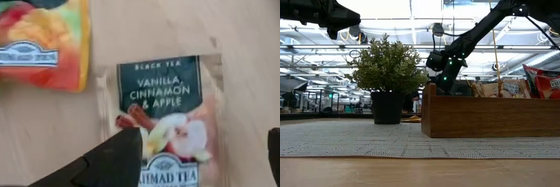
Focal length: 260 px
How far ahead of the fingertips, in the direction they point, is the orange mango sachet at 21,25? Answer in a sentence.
That'd be 1.8 in.
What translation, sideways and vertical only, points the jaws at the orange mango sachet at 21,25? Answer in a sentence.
Go 3.7 in to the left and 1.5 in up.
